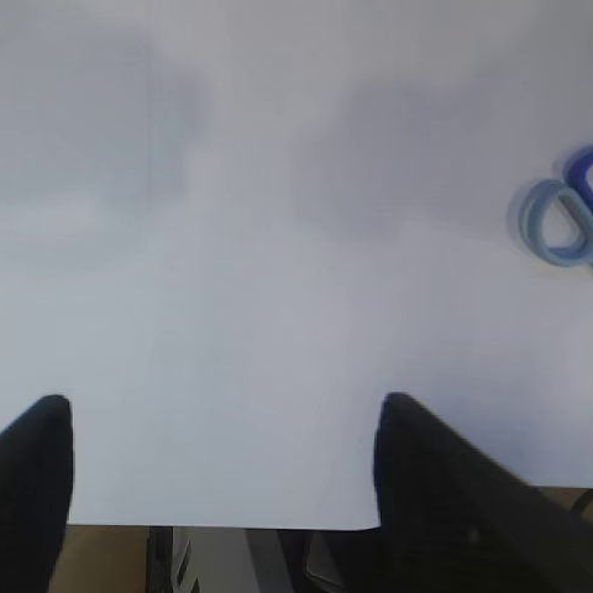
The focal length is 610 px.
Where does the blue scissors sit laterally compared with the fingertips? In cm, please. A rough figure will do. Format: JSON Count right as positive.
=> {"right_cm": 14}
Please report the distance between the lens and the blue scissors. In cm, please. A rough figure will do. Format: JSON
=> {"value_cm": 24}
